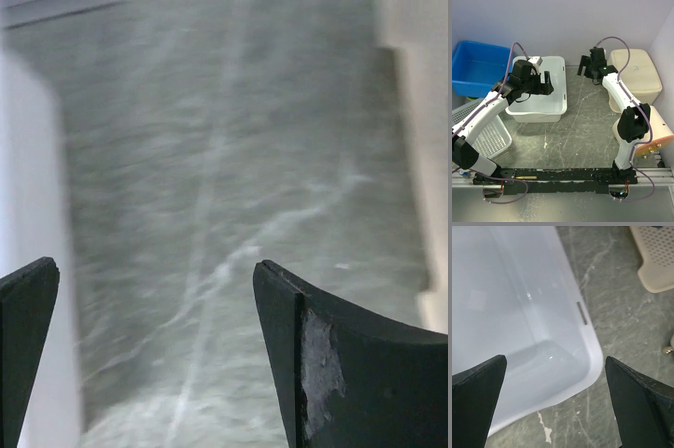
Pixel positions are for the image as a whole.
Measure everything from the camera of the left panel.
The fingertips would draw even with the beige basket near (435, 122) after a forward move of 6.9 in.
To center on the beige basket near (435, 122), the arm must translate right.
